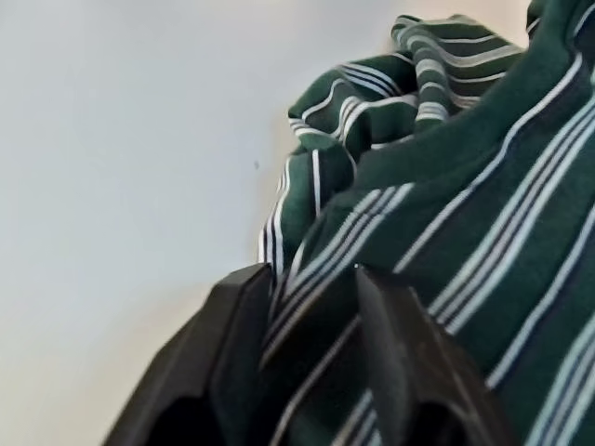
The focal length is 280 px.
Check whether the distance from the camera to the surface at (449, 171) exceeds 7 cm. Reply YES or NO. YES.
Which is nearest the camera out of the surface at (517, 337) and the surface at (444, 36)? The surface at (517, 337) is in front.
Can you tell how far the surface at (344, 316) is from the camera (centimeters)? Depth: 9.1 cm.
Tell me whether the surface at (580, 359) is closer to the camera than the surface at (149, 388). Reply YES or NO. NO.
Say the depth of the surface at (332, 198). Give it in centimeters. The surface at (332, 198) sits about 10.4 cm away.
